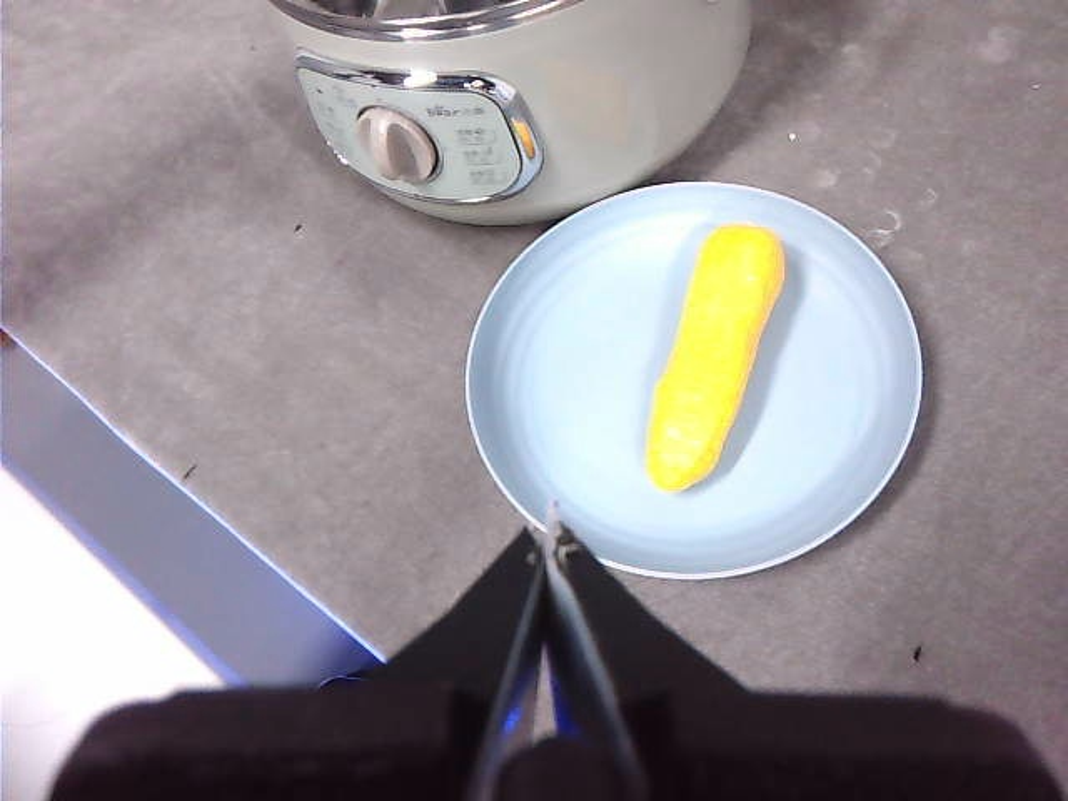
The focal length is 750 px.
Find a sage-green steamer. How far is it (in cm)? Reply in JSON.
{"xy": [618, 100], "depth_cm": 33.7}
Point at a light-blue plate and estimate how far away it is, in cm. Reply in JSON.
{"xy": [536, 367], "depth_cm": 37.0}
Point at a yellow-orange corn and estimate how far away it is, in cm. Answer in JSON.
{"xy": [716, 357], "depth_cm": 32.8}
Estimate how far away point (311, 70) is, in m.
0.339
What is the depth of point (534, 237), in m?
0.415
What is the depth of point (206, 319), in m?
0.435
